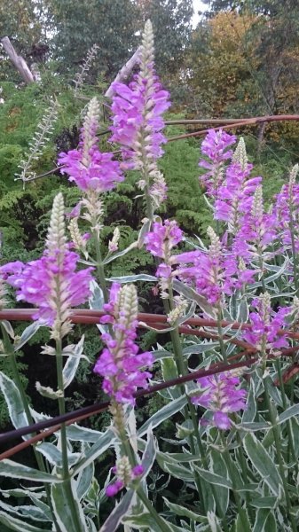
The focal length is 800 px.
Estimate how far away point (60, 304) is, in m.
0.619
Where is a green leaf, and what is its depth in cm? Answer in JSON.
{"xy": [224, 473], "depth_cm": 85.2}
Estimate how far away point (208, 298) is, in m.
0.762
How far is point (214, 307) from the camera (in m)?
0.760
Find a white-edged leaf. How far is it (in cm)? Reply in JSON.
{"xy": [263, 463], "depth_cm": 80.7}
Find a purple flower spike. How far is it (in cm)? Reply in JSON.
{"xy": [122, 348], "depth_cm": 61.2}
